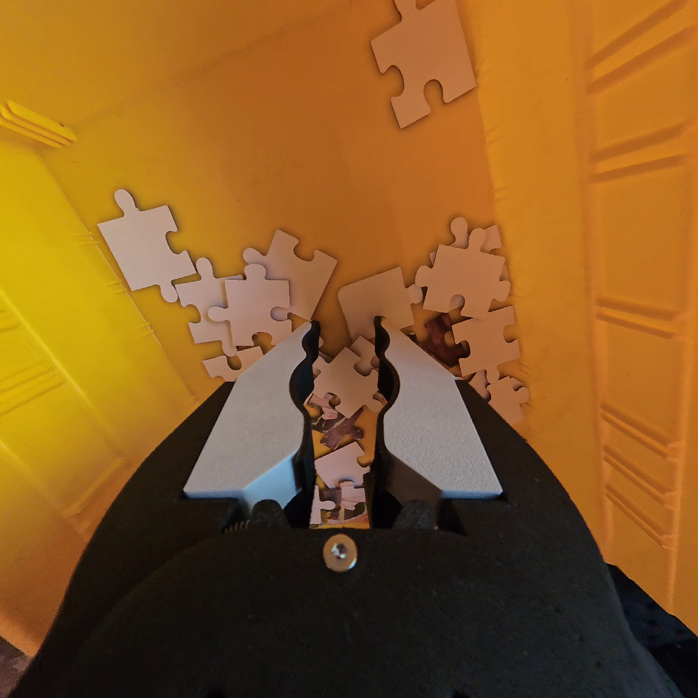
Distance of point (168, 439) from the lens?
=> Point (168, 439) is at a depth of 0.075 meters.
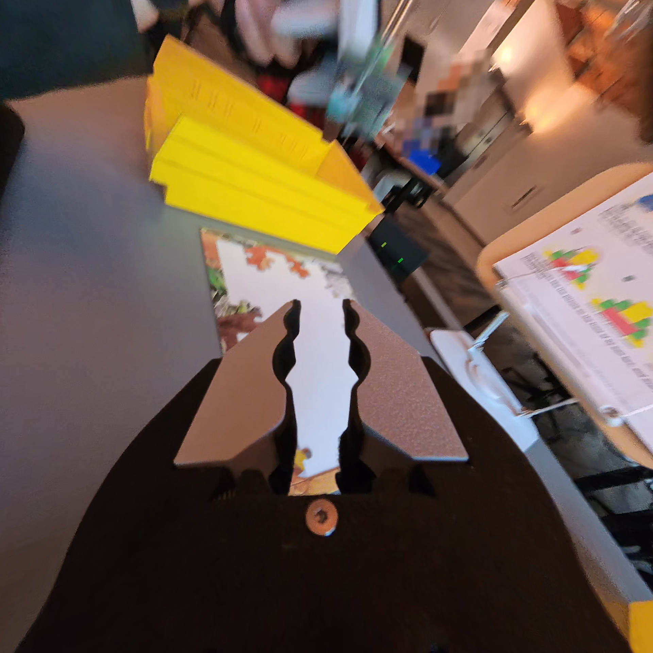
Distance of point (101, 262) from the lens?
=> Point (101, 262) is at a depth of 0.227 meters.
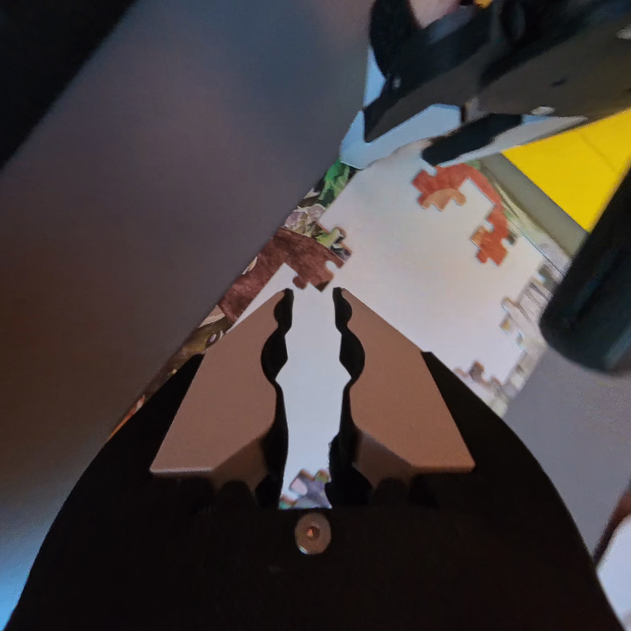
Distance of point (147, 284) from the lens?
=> Point (147, 284) is at a depth of 0.186 meters.
